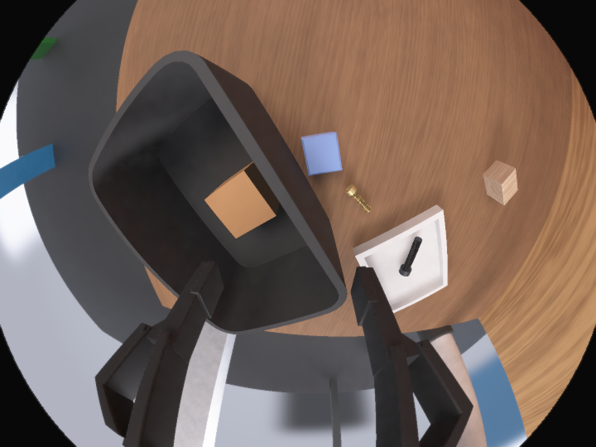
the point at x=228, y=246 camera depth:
206 millimeters
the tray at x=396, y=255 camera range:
210 millimeters
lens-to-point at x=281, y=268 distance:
193 millimeters
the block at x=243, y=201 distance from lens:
136 millimeters
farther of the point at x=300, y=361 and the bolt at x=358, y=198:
the point at x=300, y=361
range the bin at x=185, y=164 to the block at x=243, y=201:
83 millimeters
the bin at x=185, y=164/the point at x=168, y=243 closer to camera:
the point at x=168, y=243
